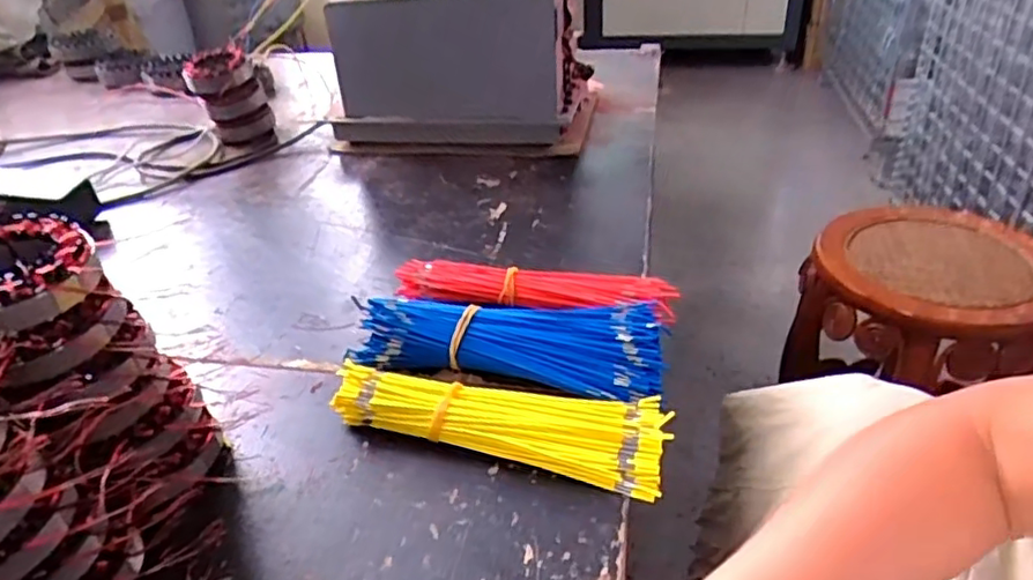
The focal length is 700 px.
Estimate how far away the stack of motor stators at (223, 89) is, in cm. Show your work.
Edges: (205, 50), (262, 140)
Physical span: about 15.3 cm
Span in the image = sqrt((262 - 205)^2 + (140 - 50)^2) = 107 px
Distance from the camera = focal length * physical span / span in the image = 700 * 15.3 / 107 = 100.1 cm
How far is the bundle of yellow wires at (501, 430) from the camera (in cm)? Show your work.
Edges: (340, 370), (663, 452)
Physical span: about 24.2 cm
Span in the image = sqrt((663 - 340)^2 + (452 - 370)^2) = 333 px
Distance from the camera = focal length * physical span / span in the image = 700 * 24.2 / 333 = 50.9 cm
